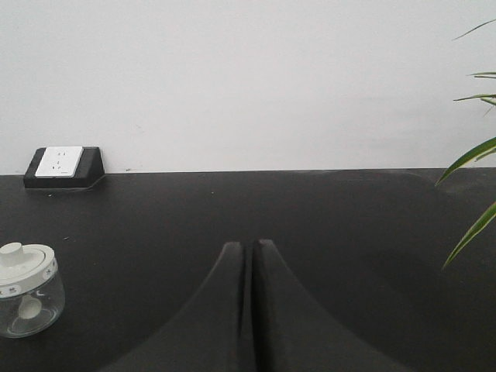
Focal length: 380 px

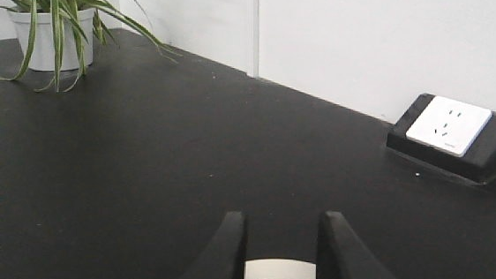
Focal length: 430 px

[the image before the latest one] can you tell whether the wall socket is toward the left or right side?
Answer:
left
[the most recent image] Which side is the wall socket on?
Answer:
right
